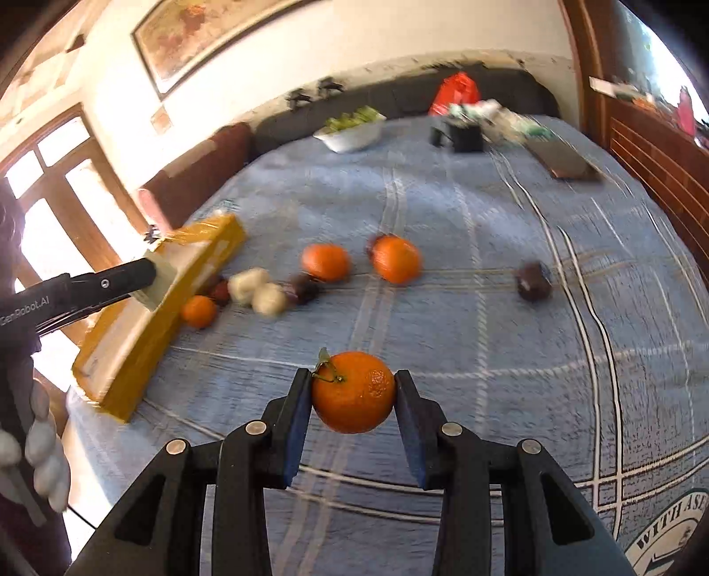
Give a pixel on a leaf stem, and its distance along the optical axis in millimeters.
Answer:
[339,379], 103 millimeters

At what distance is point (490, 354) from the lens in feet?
0.483

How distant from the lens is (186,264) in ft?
1.252

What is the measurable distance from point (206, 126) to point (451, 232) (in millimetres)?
2372

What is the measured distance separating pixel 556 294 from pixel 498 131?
0.331 m

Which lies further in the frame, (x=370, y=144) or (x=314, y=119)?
(x=314, y=119)

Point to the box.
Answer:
[163,309]

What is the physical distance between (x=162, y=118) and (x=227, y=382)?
9.095 feet

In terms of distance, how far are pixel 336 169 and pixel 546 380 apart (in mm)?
392

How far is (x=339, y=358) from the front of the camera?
11.3 cm

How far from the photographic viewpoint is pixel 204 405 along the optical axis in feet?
0.615

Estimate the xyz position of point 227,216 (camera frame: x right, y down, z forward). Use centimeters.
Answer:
(-18.0, -13.1, 35.4)

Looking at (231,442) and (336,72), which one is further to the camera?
(336,72)

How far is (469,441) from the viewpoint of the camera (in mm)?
68

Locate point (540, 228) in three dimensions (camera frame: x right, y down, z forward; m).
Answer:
(0.165, -0.067, 0.188)

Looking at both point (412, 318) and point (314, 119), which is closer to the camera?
point (412, 318)

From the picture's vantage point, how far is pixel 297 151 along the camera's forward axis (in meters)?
0.623

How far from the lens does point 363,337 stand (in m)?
0.188

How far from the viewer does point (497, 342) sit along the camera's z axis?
15.0cm
